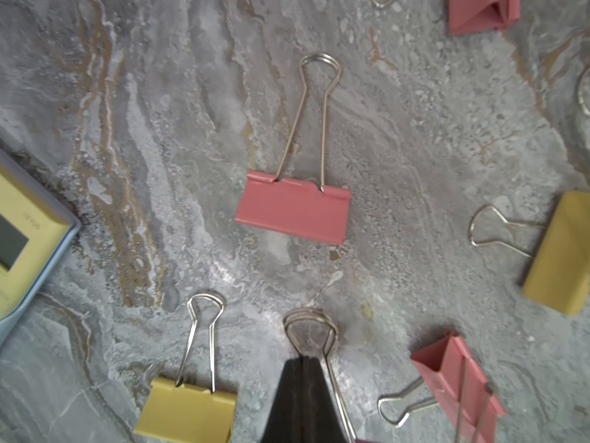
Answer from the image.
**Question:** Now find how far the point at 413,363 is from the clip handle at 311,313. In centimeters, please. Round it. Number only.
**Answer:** 6

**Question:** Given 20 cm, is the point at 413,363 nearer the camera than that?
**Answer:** Yep.

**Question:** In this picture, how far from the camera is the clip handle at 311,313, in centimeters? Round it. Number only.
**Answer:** 13

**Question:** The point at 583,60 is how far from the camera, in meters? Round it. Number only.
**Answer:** 0.11

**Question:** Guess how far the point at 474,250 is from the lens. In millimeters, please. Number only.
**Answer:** 122

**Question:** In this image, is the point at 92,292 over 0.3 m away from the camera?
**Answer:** Nope.

